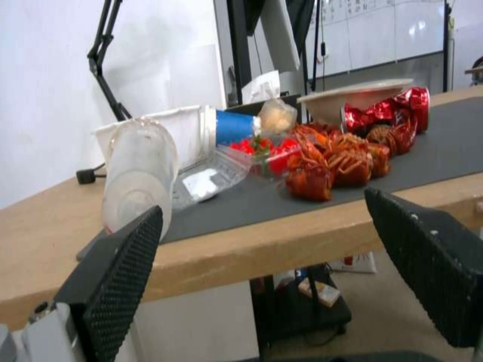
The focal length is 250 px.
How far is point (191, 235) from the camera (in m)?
0.222
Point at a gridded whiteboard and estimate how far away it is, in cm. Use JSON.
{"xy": [368, 33], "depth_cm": 247.2}
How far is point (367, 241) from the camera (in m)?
0.192
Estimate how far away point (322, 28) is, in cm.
245.5
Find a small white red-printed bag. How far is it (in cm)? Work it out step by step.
Pixel: (361, 263)
Opposite edges: (333, 270), (374, 262)
Apparent span = √((374 - 333)² + (270 - 262)²) = 42 px
Physical span ≈ 22.7 cm
Distance from the camera = focal length · physical span / apparent span = 250 · 22.7 / 42 = 135.1 cm
